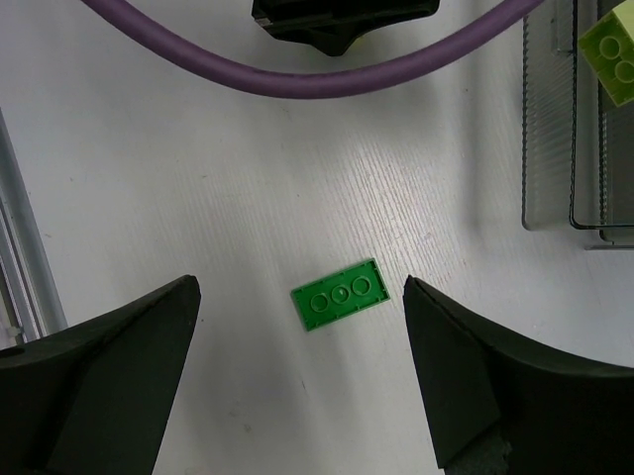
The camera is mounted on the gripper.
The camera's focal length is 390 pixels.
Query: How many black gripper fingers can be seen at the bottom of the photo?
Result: Two
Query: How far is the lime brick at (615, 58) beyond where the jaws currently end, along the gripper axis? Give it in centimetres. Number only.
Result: 13.3
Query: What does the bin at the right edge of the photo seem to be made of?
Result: It seems to be made of metal mesh or wire.
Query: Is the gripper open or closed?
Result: Open
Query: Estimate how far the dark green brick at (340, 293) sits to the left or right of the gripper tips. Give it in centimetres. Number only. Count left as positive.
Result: -2.3
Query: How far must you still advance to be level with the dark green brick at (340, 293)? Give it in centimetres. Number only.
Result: 6.9
